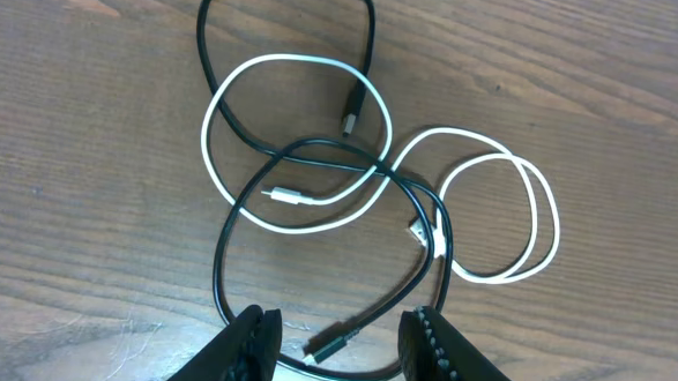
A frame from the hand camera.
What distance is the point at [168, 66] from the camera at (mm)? approximately 237 mm
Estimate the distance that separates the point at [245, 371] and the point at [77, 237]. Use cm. approximately 19.1 cm
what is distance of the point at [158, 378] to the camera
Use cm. approximately 20.8 cm
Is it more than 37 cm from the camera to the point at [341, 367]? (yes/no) no
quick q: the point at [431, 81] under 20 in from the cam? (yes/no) yes
